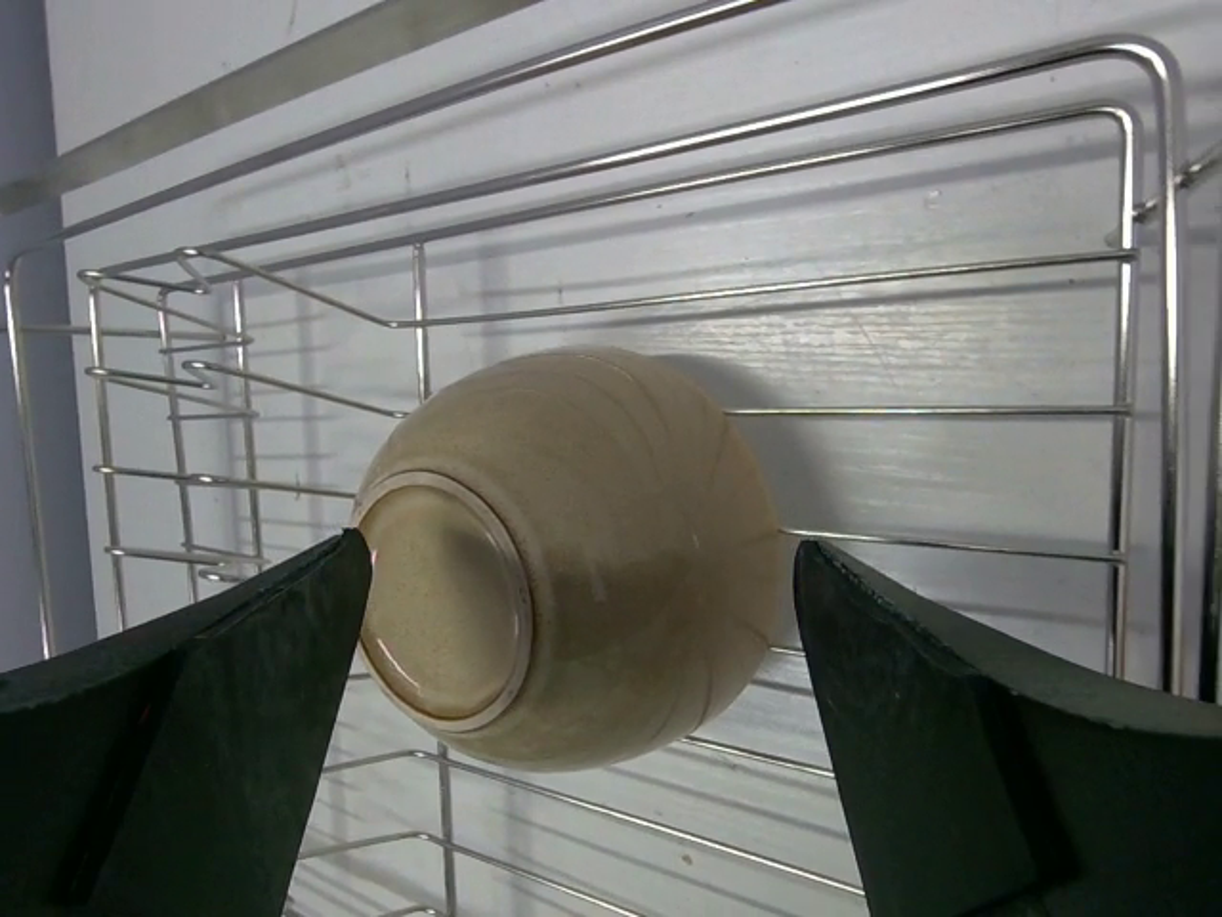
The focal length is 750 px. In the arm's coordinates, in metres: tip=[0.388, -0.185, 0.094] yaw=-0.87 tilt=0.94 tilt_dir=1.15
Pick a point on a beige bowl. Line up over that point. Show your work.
Beige bowl: pixel (566, 516)
Where the gripper would land: (578, 552)
Gap right in the picture ≈ -0.001 m
Gap up in the picture ≈ 0.008 m
Picture right, in the arm's axes = (cos(yaw), sin(yaw)) = (cos(-0.87), sin(-0.87)) = (0.645, -0.764)
Picture up, in the arm's axes = (-sin(yaw), cos(yaw)) = (0.764, 0.645)
Move = gap right * picture right + gap up * picture up = -0.001 * (0.645, -0.764) + 0.008 * (0.764, 0.645) = (0.005, 0.006) m
Target = tip + move = (0.388, -0.185) + (0.005, 0.006) = (0.393, -0.179) m
Distance to move = sqrt(0.005^2 + 0.006^2) = 0.008 m
Already lined up (within 0.02 m)? 0.008 < 0.02, so yes
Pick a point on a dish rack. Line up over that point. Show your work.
Dish rack: pixel (728, 820)
Where the gripper would land: (578, 552)
Gap right in the picture ≈ 0.000 m
Gap up in the picture ≈ -0.098 m
Picture right, in the arm's axes = (cos(yaw), sin(yaw)) = (cos(-0.87), sin(-0.87)) = (0.645, -0.764)
Picture up, in the arm's axes = (-sin(yaw), cos(yaw)) = (0.764, 0.645)
Move = gap right * picture right + gap up * picture up = 0.000 * (0.645, -0.764) + (-0.098) * (0.764, 0.645) = (-0.075, -0.063) m
Target = tip + move = (0.388, -0.185) + (-0.075, -0.063) = (0.313, -0.248) m
Distance to move = sqrt((-0.075)^2 + (-0.063)^2) = 0.098 m
Already lined up (within 0.02 m)? 0.098 >= 0.02, so no
